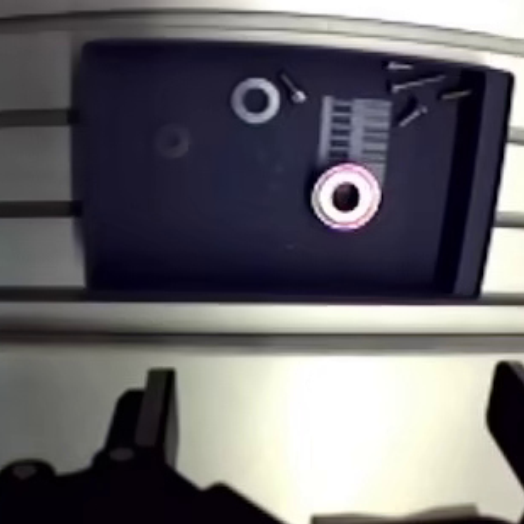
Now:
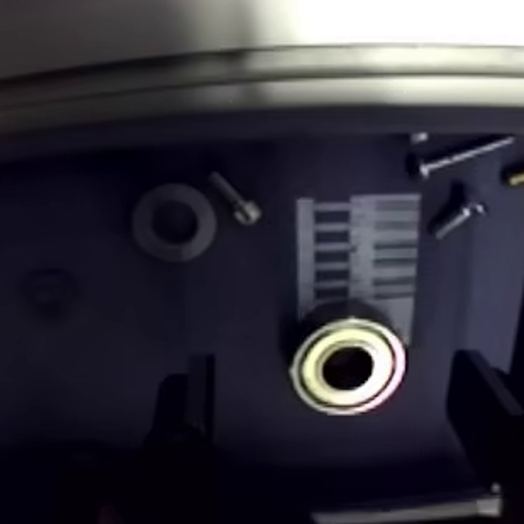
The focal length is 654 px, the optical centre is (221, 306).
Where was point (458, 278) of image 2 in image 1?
[411, 155]
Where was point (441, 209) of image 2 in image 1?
[403, 110]
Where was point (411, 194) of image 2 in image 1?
[386, 101]
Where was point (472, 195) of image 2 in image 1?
[420, 104]
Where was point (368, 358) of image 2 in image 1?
[358, 192]
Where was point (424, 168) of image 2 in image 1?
[395, 87]
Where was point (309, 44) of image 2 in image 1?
[338, 15]
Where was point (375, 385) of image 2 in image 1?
[361, 211]
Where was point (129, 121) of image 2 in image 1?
[238, 42]
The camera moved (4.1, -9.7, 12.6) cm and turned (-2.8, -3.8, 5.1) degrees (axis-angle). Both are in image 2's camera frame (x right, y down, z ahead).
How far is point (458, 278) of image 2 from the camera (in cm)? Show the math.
Same point in image 1: (411, 155)
Lens distortion: too large to triangulate
Depth by eye ~ 18.9 cm
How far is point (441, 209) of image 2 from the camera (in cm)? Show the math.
Same point in image 1: (403, 110)
Lens distortion: too large to triangulate
Depth by eye ~ 17.8 cm
